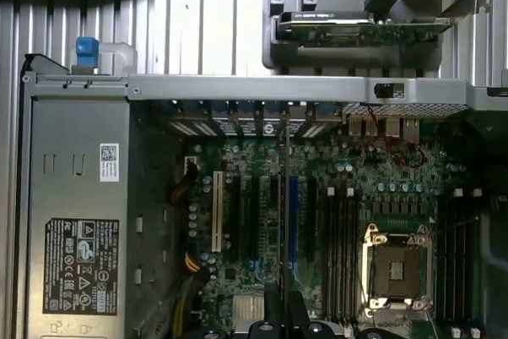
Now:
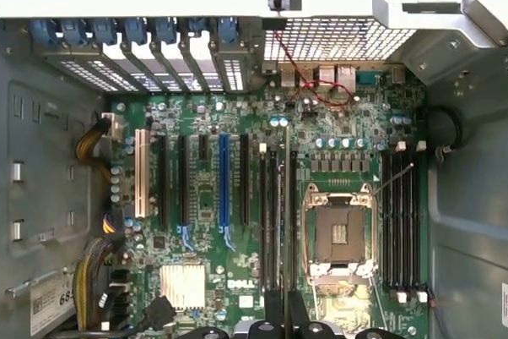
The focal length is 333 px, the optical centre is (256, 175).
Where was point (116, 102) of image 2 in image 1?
[193, 144]
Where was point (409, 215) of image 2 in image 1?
[462, 256]
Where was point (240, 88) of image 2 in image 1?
[312, 136]
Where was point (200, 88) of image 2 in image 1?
[274, 134]
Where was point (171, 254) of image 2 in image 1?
[241, 284]
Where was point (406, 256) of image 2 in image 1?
[458, 293]
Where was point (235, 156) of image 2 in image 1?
[302, 197]
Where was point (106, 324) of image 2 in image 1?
out of view
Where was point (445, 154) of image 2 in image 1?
[500, 202]
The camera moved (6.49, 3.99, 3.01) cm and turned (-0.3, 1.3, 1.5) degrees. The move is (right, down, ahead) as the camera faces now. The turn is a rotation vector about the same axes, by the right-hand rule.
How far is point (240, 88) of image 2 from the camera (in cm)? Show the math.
In image 1: (312, 136)
Lens distortion: small
Corrected for the turn = (312, 136) rotated by (0.3, -1.3, -1.5) degrees = (303, 133)
Parallax in x = 303 - 240 = 63 px
Pixels from centre = 303 - 256 = 47 px
Depth = (focal length * move right - pixels from centre * move ahead) / parallax = (333 * 6.49 - 47 * 3.01) / 63 = (2161.17 - 141.47) / 63 = 2019.7 / 63 = 32.1 cm
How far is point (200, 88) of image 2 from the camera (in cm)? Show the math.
In image 1: (274, 134)
Lens distortion: small
Corrected for the turn = (274, 134) rotated by (0.3, -1.3, -1.5) degrees = (265, 132)
Parallax in x = 265 - 200 = 65 px
Pixels from centre = 265 - 256 = 9 px
Depth = (focal length * move right - pixels from centre * move ahead) / parallax = (333 * 6.49 - 9 * 3.01) / 65 = (2161.17 - 27.09) / 65 = 2134.08 / 65 = 32.8 cm
